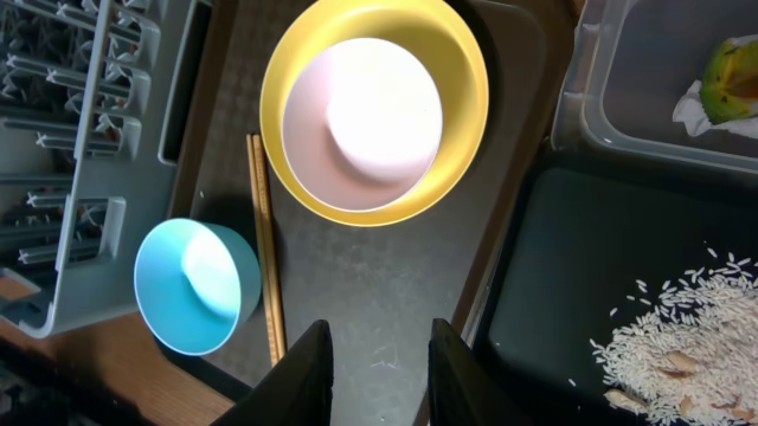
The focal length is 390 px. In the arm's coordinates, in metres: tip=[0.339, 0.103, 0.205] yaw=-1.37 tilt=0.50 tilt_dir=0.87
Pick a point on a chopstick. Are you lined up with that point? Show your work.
Chopstick: pixel (256, 155)
Where the gripper would land: (464, 245)
Gap right in the picture ~ -0.184 m
Gap up in the picture ~ 0.073 m
Picture right, in the arm's axes = (cos(yaw), sin(yaw)) = (cos(-1.37), sin(-1.37)) = (0.199, -0.980)
Picture up, in the arm's axes = (-sin(yaw), cos(yaw)) = (0.980, 0.199)
Move = gap right * picture right + gap up * picture up = -0.184 * (0.199, -0.980) + 0.073 * (0.980, 0.199) = (0.035, 0.195) m
New position = tip + move = (0.339, 0.103) + (0.035, 0.195) = (0.374, 0.298) m
Length of the move = sqrt(0.035**2 + 0.195**2) = 0.198 m
Lined up (within 0.02 m)? 0.198 >= 0.02, so no
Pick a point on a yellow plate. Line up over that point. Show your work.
Yellow plate: pixel (419, 24)
Where the gripper would land: (464, 245)
Gap right in the picture ~ -0.035 m
Gap up in the picture ~ 0.169 m
Picture right, in the arm's axes = (cos(yaw), sin(yaw)) = (cos(-1.37), sin(-1.37)) = (0.199, -0.980)
Picture up, in the arm's axes = (-sin(yaw), cos(yaw)) = (0.980, 0.199)
Move = gap right * picture right + gap up * picture up = -0.035 * (0.199, -0.980) + 0.169 * (0.980, 0.199) = (0.159, 0.068) m
New position = tip + move = (0.339, 0.103) + (0.159, 0.068) = (0.498, 0.171) m
Length of the move = sqrt(0.159**2 + 0.068**2) = 0.173 m
Lined up to begin with (within 0.02 m)? 0.173 >= 0.02, so no
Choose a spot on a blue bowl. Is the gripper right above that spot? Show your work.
Blue bowl: pixel (196, 265)
Where the gripper would land: (464, 245)
Gap right in the picture ~ -0.258 m
Gap up in the picture ~ -0.032 m
Picture right, in the arm's axes = (cos(yaw), sin(yaw)) = (cos(-1.37), sin(-1.37)) = (0.199, -0.980)
Picture up, in the arm's axes = (-sin(yaw), cos(yaw)) = (0.980, 0.199)
Move = gap right * picture right + gap up * picture up = -0.258 * (0.199, -0.980) + (-0.032) * (0.980, 0.199) = (-0.083, 0.246) m
New position = tip + move = (0.339, 0.103) + (-0.083, 0.246) = (0.256, 0.349) m
Length of the move = sqrt((-0.083)**2 + 0.246**2) = 0.260 m
Lined up (within 0.02 m)? 0.260 >= 0.02, so no
